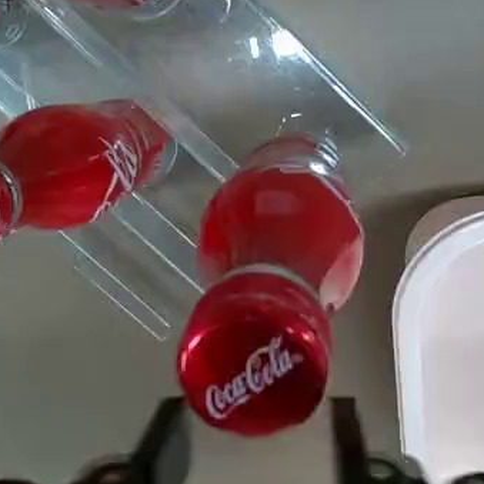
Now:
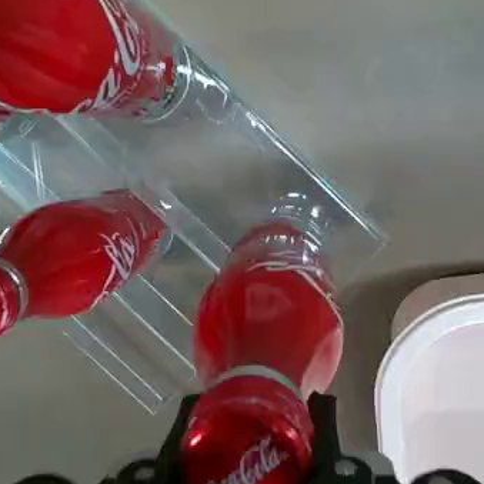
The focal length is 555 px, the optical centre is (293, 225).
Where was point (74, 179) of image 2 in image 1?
[70, 97]
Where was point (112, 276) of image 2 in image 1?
[113, 185]
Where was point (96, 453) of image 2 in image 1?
[106, 379]
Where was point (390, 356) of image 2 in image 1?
[409, 272]
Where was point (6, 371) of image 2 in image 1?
[10, 300]
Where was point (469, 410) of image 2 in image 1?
[482, 333]
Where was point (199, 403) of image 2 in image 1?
on the gripper
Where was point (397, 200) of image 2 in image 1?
[413, 116]
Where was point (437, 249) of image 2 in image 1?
[454, 167]
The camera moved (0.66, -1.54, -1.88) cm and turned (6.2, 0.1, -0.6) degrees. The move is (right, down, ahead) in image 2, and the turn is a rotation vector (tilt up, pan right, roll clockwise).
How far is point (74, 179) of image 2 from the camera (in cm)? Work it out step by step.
In image 1: (70, 97)
Lens distortion: small
Corrected for the turn = (70, 97) rotated by (-6.2, -0.1, 0.6) degrees = (74, 157)
Disparity in y = 157 - 179 = -22 px
Pixels from centre = 157 - 225 = -68 px
Depth = (focal length * move down - pixels from centre * move ahead) / disparity = (555 * (-1.54) - (-68) * (-1.88)) / (-22) = (-854.7 - 127.84) / (-22) = -982.54 / (-22) = 44.7 cm
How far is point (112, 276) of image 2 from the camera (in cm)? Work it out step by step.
In image 1: (113, 185)
Lens distortion: small
Corrected for the turn = (113, 185) rotated by (-6.2, -0.1, 0.6) degrees = (112, 243)
Disparity in y = 243 - 276 = -33 px
Pixels from centre = 243 - 225 = 18 px
Depth = (focal length * move down - pixels from centre * move ahead) / disparity = (555 * (-1.54) - 18 * (-1.88)) / (-33) = (-854.7 - (-33.84)) / (-33) = -820.86 / (-33) = 24.9 cm
